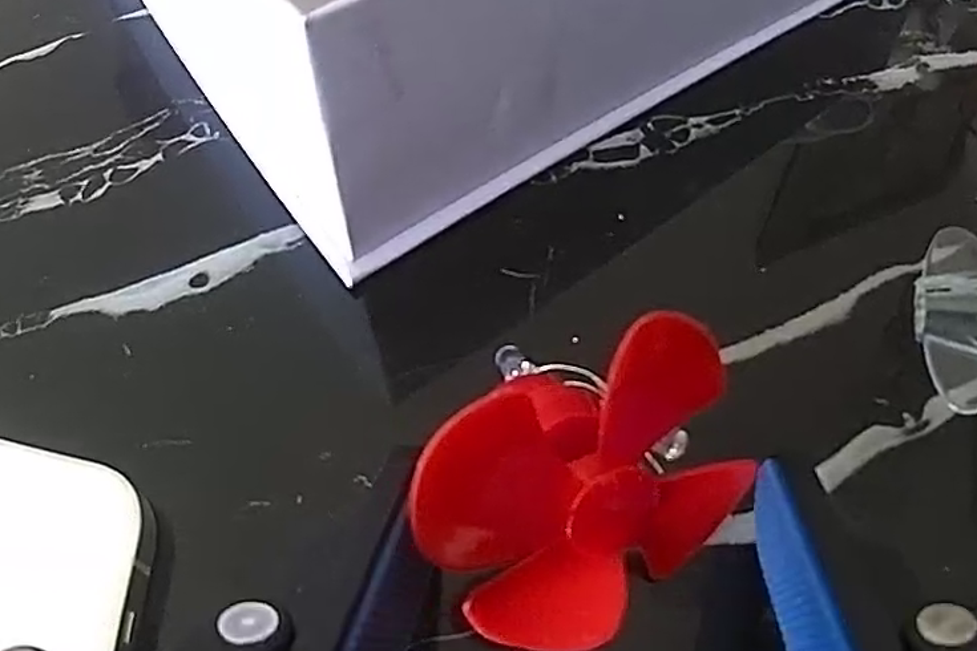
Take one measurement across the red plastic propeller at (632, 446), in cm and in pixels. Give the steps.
Real size ≈ 4.3 cm
Opposite edges: (474, 574), (726, 371)
Size in the image = √((726 − 474)² + (574 − 371)²) = 324 px
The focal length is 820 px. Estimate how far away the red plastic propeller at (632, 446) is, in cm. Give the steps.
Depth = focal length × real size / size in the image = 820 × 4.3 / 324 = 10.9 cm
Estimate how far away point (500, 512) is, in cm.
9.7
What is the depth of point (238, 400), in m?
0.13
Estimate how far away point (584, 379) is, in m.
0.14
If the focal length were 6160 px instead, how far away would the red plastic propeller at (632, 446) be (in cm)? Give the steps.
Depth = focal length × real size / size in the image = 6160 × 4.3 / 324 = 81.8 cm
